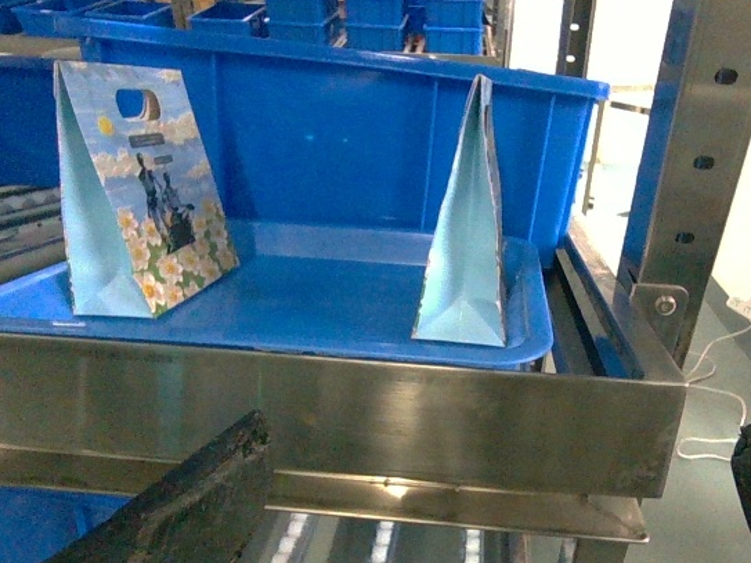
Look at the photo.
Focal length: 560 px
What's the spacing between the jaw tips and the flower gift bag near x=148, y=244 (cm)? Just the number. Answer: 34.4
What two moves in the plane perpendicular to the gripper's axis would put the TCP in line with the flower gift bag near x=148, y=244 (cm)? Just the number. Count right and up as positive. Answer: [-21.5, -7.8]
